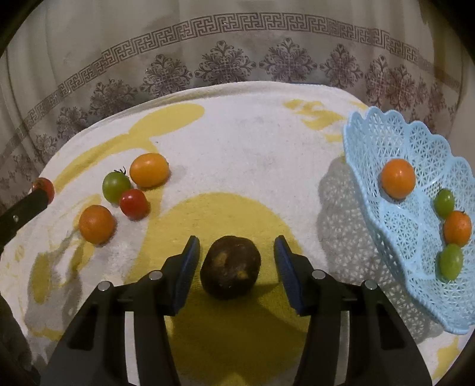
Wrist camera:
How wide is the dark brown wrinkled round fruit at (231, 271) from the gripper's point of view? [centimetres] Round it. Approximately 3cm
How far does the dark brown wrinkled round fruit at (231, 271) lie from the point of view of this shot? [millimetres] Approximately 94mm
